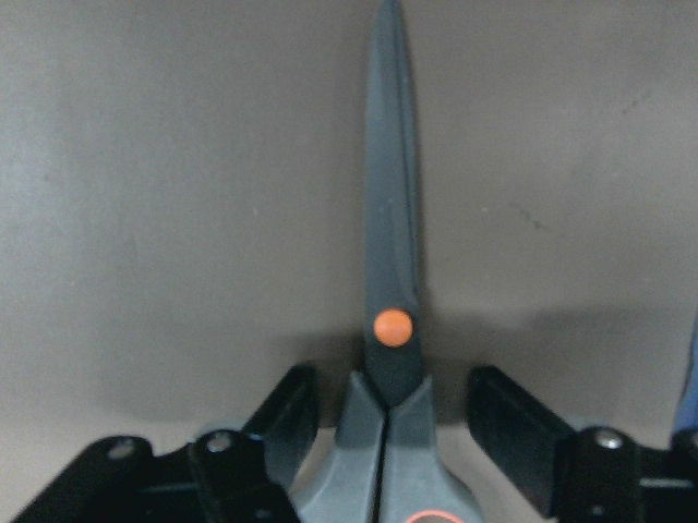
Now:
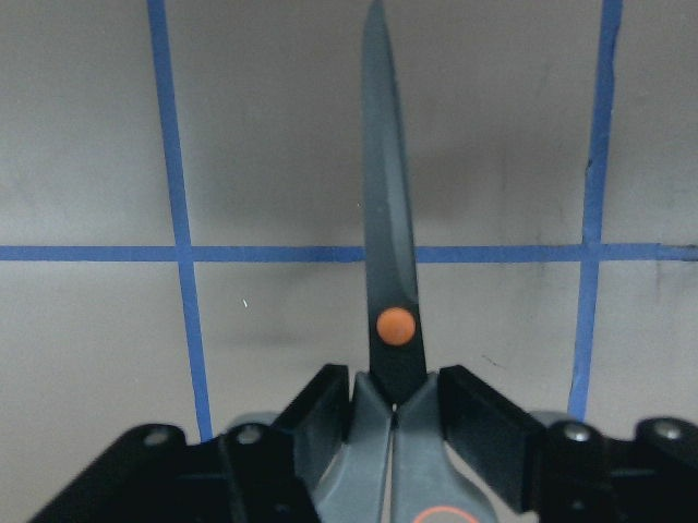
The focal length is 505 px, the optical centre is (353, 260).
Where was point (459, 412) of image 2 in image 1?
on the gripper
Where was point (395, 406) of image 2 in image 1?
moved
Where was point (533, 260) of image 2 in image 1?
out of view
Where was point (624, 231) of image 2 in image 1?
out of view
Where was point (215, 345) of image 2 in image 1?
out of view
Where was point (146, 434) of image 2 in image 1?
on the gripper
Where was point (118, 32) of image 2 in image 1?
out of view
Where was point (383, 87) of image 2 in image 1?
moved
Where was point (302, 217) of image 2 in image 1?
out of view
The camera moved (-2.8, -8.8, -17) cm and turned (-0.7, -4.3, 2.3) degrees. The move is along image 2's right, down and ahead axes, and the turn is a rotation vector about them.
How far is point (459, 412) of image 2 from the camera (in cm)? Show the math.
Match in image 1: it moves with the camera, so can't triangulate
Depth by eye ≈ 13.2 cm
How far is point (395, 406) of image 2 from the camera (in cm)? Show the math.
Match in image 1: it moved, so can't triangulate
Depth by eye ≈ 14.3 cm
